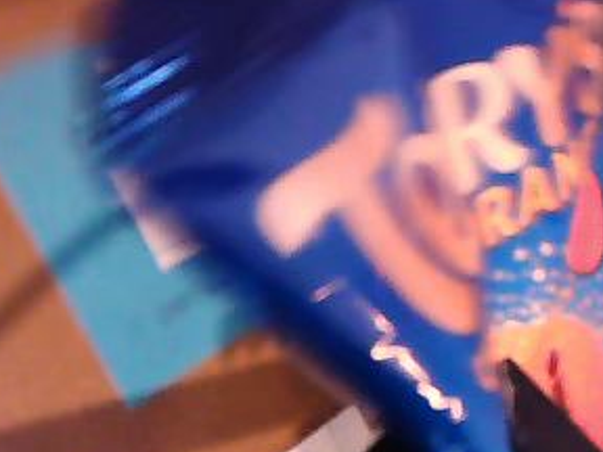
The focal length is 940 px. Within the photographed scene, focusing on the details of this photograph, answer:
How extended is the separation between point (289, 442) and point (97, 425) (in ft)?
0.136

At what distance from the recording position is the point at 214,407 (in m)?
0.202

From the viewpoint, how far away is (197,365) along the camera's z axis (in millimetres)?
201

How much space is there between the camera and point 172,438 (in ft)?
0.647

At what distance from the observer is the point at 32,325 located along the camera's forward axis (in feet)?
0.611

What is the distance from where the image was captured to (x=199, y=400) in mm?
200

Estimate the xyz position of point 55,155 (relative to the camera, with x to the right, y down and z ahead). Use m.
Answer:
(-0.046, -0.014, 0.190)

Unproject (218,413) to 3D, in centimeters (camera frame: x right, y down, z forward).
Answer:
(-1.7, 3.8, 20.2)

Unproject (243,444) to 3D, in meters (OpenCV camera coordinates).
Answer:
(-0.012, 0.045, 0.204)

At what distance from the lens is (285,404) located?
0.209m

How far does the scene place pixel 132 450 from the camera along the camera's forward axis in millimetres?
193

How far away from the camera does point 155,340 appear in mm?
197

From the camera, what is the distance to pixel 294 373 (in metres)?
0.211
